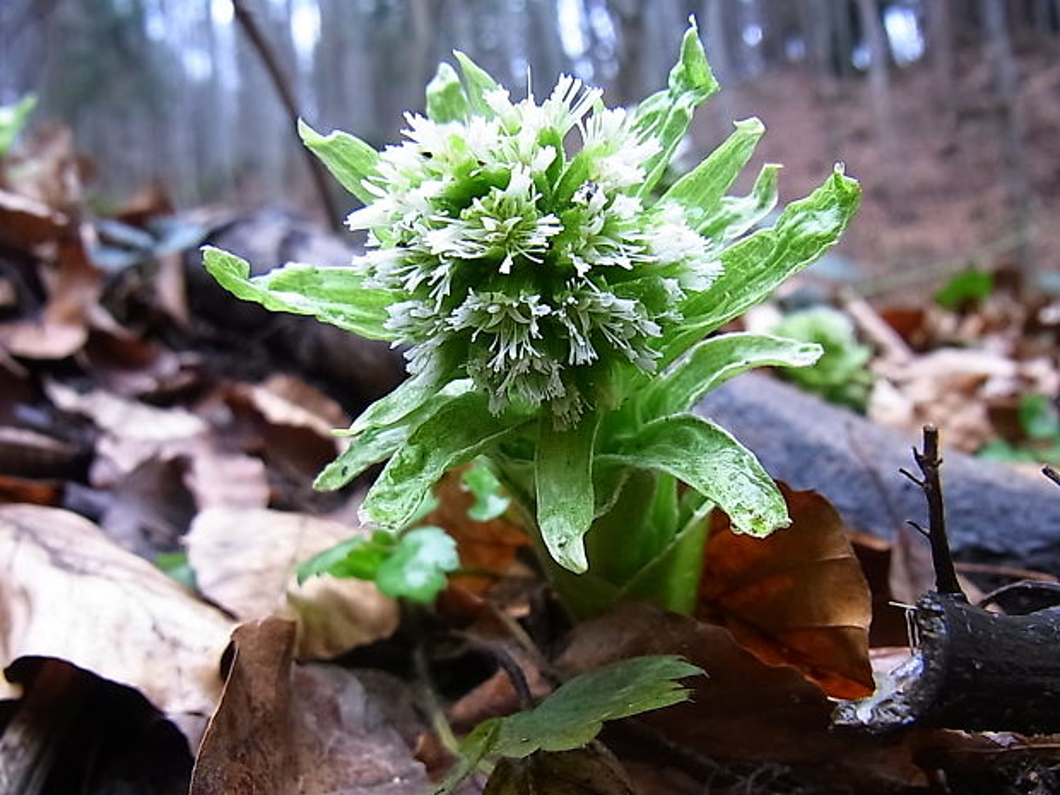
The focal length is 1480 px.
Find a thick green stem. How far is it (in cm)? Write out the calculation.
Pixel: (624, 546)
Edge pixels: (522, 520), (701, 565)
Size in the image = sqrt((701 - 522)^2 + (565 - 520)^2) = 185 px
Actual size ≈ 2.5 cm
Distance = focal length * actual size / size in the image = 1480 * 2.5 / 185 = 20.0 cm
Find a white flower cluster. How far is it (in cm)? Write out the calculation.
Pixel: (529, 248)
Edge pixels: (378, 170), (676, 320)
Size in the image = sqrt((676 - 378)^2 + (320 - 170)^2) = 334 px
Actual size ≈ 3.9 cm
Distance = focal length * actual size / size in the image = 1480 * 3.9 / 334 = 17.3 cm
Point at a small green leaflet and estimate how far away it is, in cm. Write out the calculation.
Pixel: (766, 260)
Edge pixels: (660, 363), (857, 183)
Size in the image = sqrt((857 - 660)^2 + (363 - 183)^2) = 267 px
Actual size ≈ 3.3 cm
Distance = focal length * actual size / size in the image = 1480 * 3.3 / 267 = 18.3 cm
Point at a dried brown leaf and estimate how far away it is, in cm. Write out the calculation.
Pixel: (741, 703)
Edge pixels: (577, 628), (922, 782)
Size in the image = sqrt((922 - 577)^2 + (782 - 628)^2) = 378 px
Actual size ≈ 4.7 cm
Distance = focal length * actual size / size in the image = 1480 * 4.7 / 378 = 18.4 cm
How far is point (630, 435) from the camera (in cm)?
18.8
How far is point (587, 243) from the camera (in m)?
0.173
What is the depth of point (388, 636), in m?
0.230
